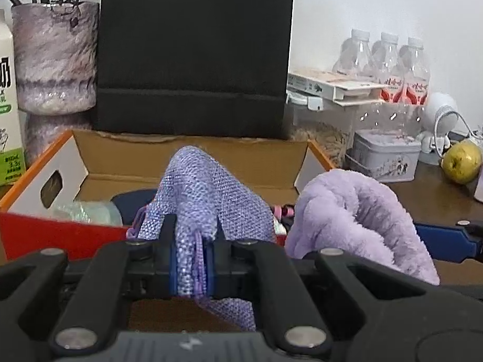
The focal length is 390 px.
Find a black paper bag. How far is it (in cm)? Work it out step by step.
Position in the image: (194, 40)
Opposite edges: (98, 32), (290, 44)
Size in pixels = sqrt((290 - 98)**2 + (44 - 32)**2) = 192 px
Actual size ~ 25.0 cm
Distance from the camera = focal length * actual size / size in pixels = 390 * 25.0 / 192 = 50.8 cm
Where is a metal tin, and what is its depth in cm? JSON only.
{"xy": [386, 153], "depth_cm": 54.1}
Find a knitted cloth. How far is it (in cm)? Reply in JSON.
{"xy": [205, 193], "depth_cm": 14.1}
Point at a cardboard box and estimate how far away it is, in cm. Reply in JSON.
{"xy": [47, 193], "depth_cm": 39.9}
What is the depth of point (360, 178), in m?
0.18
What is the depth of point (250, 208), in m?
0.16
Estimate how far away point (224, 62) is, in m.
0.51
